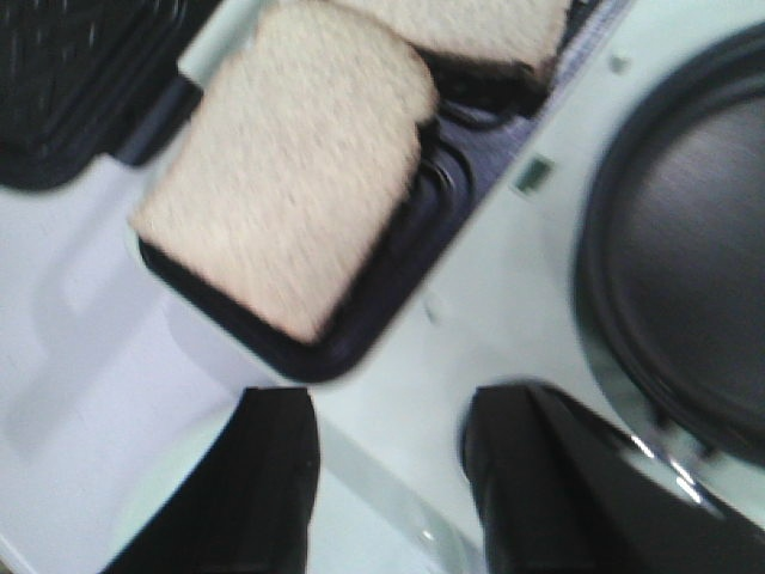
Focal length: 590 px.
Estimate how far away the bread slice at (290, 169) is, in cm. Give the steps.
Physical size: about 13.2 cm
Endpoints: (218, 288), (378, 25)
Size in the image = sqrt((378 - 218)^2 + (288 - 25)^2) = 308 px
Depth = focal length * physical size / size in the image = 590 * 13.2 / 308 = 25.3 cm
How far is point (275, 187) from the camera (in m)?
0.257
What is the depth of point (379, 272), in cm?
25.0
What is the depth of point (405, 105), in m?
0.243
